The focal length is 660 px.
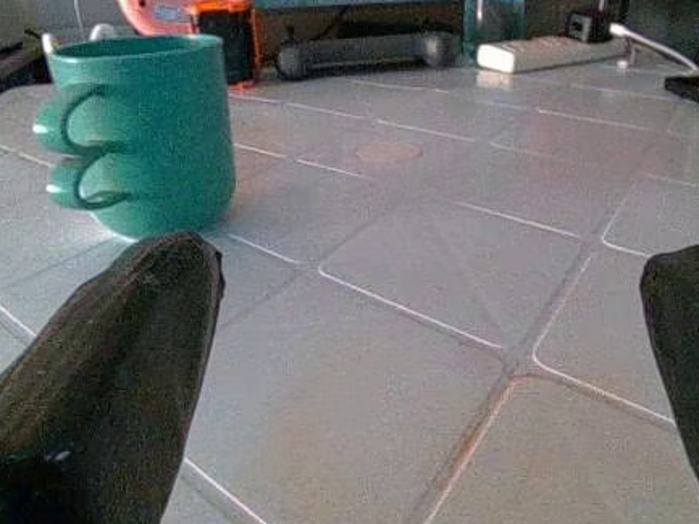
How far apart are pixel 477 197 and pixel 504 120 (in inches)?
6.66

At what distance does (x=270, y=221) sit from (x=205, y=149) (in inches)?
2.18

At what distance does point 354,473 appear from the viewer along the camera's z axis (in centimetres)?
19.0

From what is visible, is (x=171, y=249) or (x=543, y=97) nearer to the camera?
(x=171, y=249)

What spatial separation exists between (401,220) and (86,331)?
28.7 cm

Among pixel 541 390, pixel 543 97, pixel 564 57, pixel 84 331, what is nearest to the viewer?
pixel 84 331

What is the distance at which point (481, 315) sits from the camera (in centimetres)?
26.2

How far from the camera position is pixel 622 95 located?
1.889ft

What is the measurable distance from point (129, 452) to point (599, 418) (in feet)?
0.56

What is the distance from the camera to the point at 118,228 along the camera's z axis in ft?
1.10

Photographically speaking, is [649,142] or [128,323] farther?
[649,142]

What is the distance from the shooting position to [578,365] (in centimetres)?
23.0

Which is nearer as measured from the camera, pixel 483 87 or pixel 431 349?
pixel 431 349

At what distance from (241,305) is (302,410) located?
7.6cm

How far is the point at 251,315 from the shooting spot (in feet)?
0.89

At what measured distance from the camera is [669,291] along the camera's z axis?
0.09 metres

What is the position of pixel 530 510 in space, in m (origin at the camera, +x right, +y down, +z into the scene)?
(0.048, 0.065, 0.175)

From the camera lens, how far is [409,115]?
1.778ft

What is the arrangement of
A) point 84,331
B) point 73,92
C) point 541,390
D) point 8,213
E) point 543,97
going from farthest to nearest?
point 543,97
point 8,213
point 73,92
point 541,390
point 84,331

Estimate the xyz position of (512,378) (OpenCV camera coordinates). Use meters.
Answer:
(0.056, 0.040, 0.225)

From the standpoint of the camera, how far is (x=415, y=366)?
23.4cm

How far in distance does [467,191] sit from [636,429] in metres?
0.21

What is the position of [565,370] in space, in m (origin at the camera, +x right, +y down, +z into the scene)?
(0.075, 0.037, 0.227)
